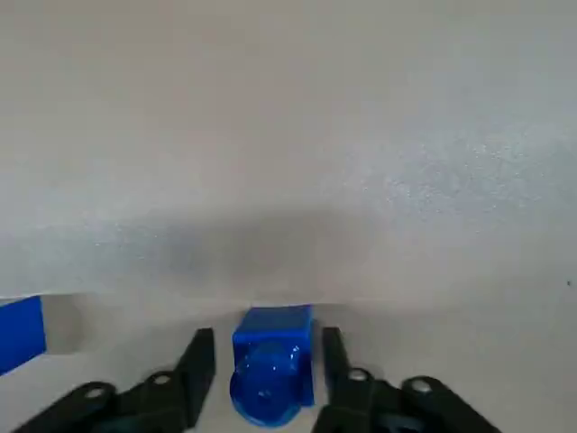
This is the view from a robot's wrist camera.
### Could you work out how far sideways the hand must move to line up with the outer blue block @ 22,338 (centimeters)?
12.6 left

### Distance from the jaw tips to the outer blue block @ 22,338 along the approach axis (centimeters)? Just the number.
1.8

